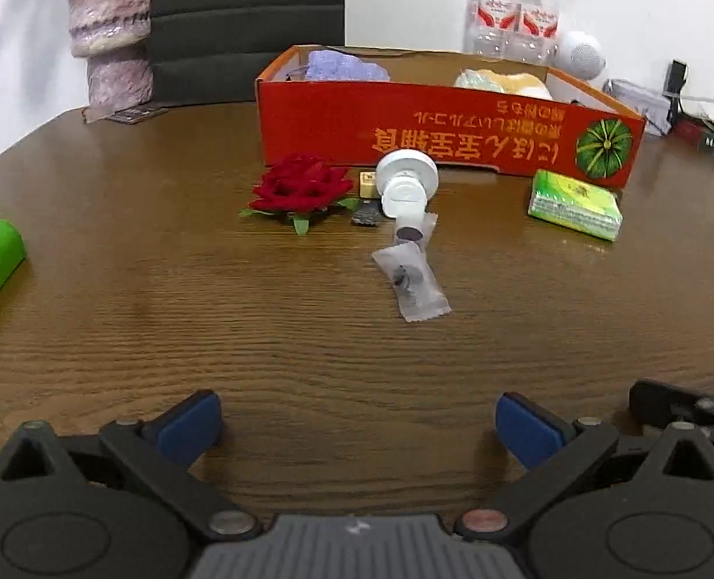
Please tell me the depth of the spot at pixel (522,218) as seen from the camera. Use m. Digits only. 0.28
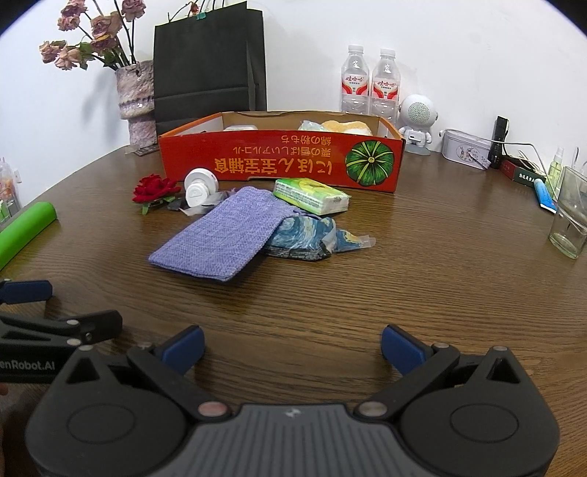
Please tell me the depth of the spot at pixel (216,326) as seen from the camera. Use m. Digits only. 0.16
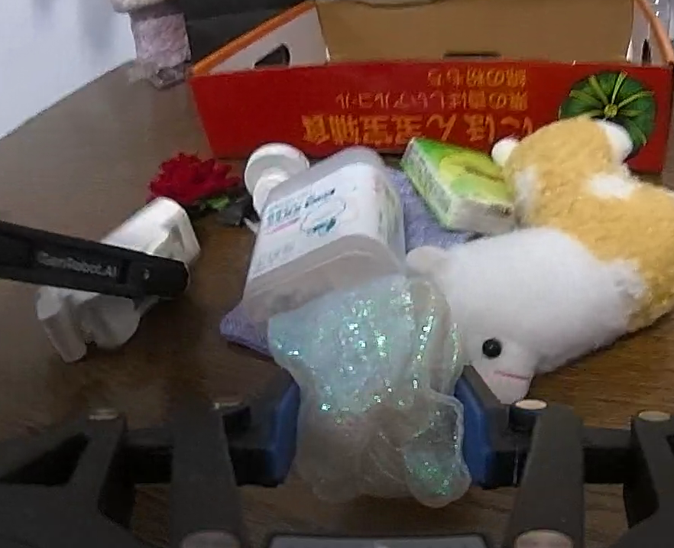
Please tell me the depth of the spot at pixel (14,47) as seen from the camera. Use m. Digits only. 0.98
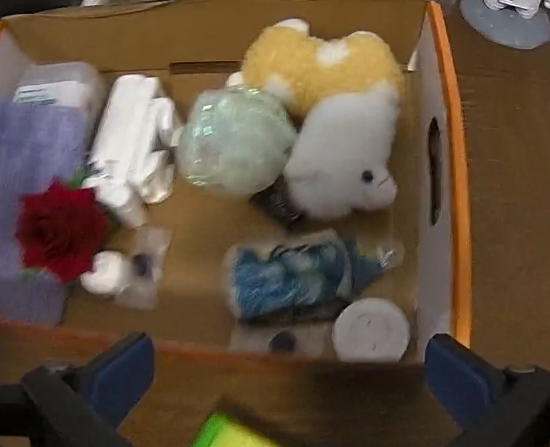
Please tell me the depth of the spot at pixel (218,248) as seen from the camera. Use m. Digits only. 0.30
